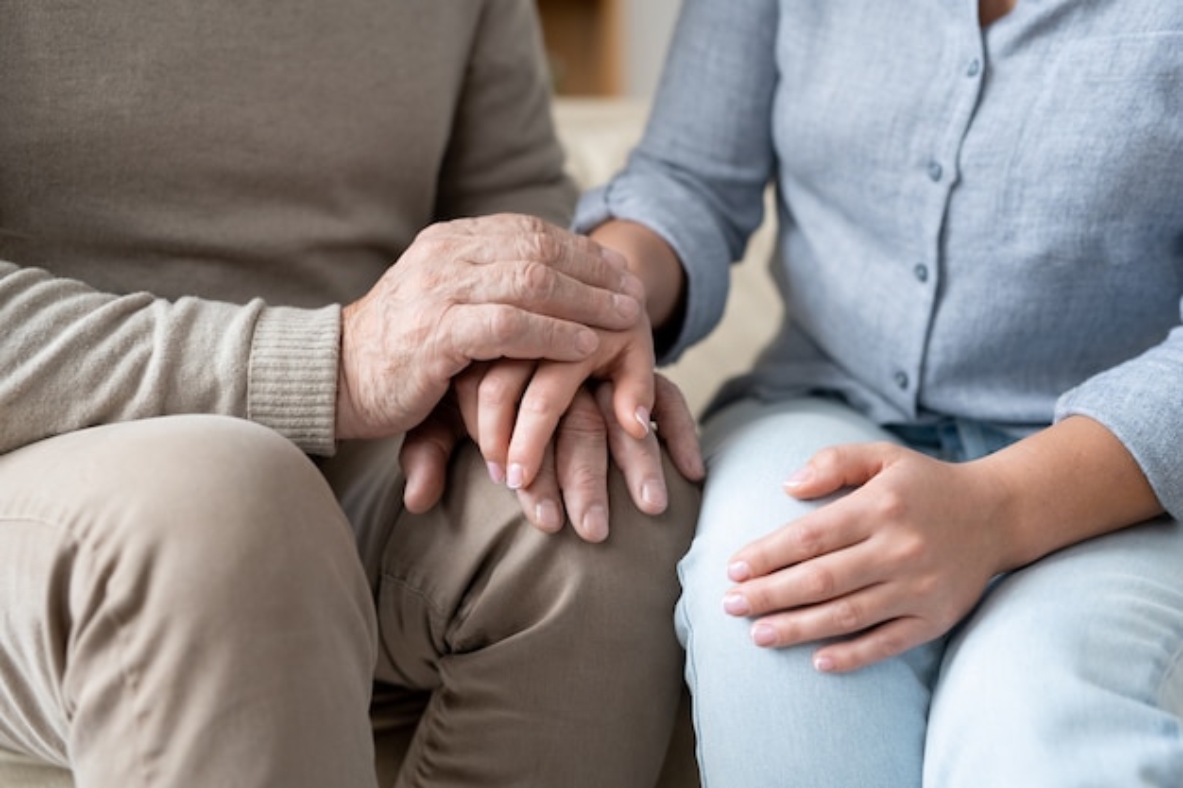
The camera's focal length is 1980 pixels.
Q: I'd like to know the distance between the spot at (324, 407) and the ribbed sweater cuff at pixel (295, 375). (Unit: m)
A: Approximately 0.03 meters.
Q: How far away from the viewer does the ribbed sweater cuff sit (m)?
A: Approximately 1.26 meters.
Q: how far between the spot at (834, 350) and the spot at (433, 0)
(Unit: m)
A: Approximately 0.41 meters.
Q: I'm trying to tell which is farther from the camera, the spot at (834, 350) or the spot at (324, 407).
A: The spot at (834, 350).
